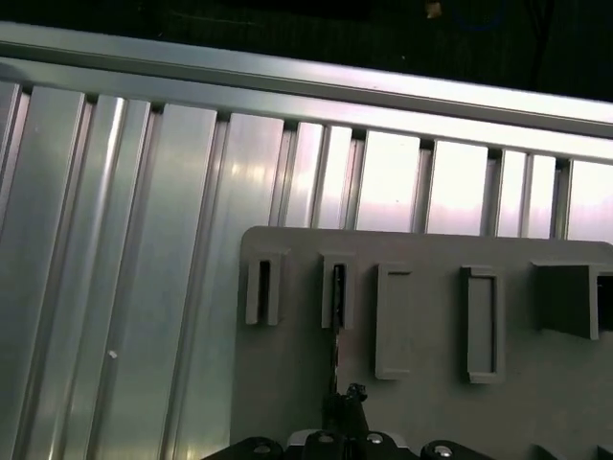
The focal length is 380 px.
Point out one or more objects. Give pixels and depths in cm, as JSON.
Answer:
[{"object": "ribbed metal tabletop", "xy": [124, 240], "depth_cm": 20.8}]

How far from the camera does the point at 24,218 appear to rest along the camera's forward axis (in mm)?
207

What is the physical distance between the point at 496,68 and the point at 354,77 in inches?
39.84

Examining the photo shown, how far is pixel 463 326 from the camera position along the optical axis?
0.199m

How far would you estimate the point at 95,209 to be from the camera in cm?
20.8

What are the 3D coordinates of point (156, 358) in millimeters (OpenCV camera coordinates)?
(-80, 67, 204)

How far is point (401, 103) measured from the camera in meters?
0.217

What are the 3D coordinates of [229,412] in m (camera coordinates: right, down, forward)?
(-0.041, 0.095, 0.202)

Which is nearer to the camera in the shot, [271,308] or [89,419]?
[271,308]

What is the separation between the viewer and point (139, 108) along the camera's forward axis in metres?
0.213

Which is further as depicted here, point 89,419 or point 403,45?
point 403,45

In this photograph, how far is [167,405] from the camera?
0.203 metres

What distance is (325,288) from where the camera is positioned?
0.181 metres

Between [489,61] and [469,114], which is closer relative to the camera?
[469,114]

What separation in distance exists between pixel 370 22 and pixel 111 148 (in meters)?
1.028

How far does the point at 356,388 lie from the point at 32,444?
17.8 centimetres

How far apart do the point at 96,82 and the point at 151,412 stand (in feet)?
0.608

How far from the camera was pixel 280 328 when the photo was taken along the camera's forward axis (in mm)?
201
